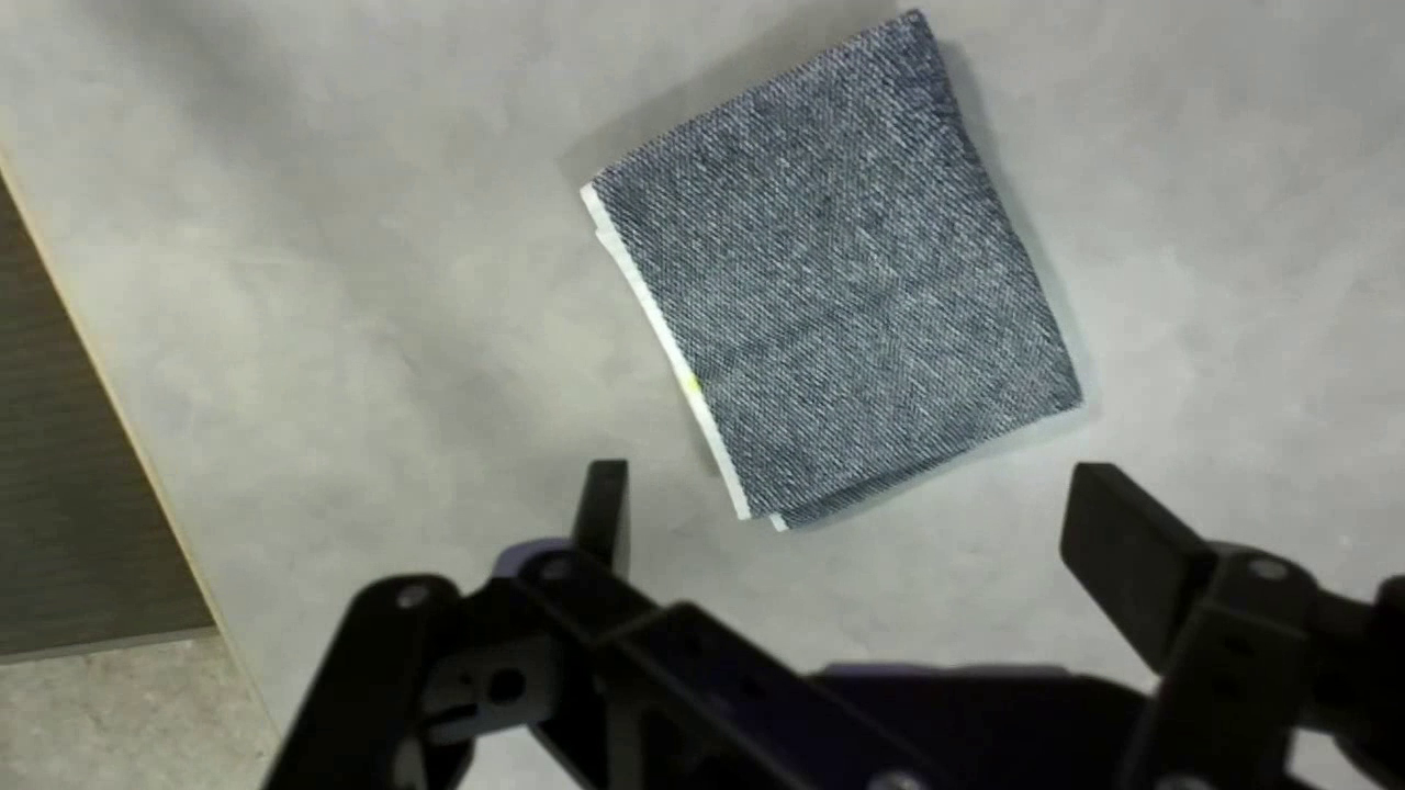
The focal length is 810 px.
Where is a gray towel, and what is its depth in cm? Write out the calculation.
Pixel: (812, 243)
Endpoints: (669, 353), (1000, 205)
Size in pixels = sqrt((1000 - 669)^2 + (353 - 205)^2) = 363 px
True size: about 19.9 cm
Distance from the camera = focal length * true size / size in pixels = 810 * 19.9 / 363 = 44.4 cm
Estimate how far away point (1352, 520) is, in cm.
53.4
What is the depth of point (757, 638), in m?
0.59
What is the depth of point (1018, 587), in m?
0.56
